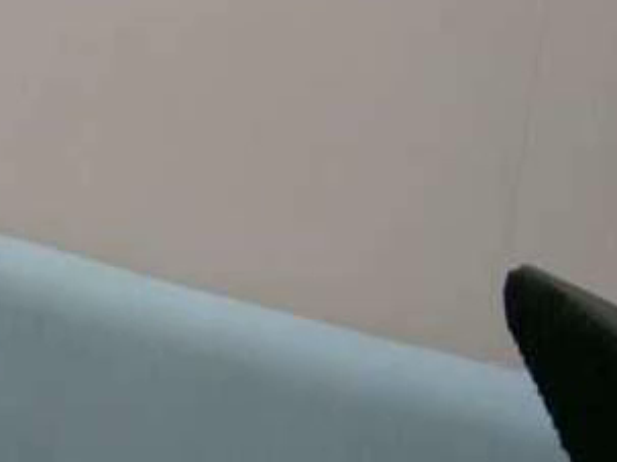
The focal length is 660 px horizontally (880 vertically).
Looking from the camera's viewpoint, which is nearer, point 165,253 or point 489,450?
point 489,450

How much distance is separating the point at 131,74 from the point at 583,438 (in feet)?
1.516

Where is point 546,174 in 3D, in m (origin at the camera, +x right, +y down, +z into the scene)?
(0.156, -0.027, 0.479)

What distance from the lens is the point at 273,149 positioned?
1.649 ft

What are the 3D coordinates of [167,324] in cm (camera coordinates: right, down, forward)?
(-8.9, 4.4, 40.8)

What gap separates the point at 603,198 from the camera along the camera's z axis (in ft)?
1.556

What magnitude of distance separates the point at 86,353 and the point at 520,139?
1.018ft

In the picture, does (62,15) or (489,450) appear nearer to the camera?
(489,450)

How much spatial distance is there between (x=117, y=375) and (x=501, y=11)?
0.317m

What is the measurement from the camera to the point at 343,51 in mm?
498

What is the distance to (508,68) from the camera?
1.586ft

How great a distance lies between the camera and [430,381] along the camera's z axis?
38.6 centimetres

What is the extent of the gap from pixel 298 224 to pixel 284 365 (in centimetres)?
12.2

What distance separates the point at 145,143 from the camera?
0.516 meters

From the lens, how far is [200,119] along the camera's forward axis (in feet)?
1.675

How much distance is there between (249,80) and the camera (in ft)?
1.660

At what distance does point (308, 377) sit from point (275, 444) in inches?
1.39

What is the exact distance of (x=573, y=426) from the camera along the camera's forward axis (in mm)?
114

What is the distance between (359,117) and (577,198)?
149 mm

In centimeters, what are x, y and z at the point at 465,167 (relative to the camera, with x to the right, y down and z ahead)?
(10.5, -3.2, 48.6)
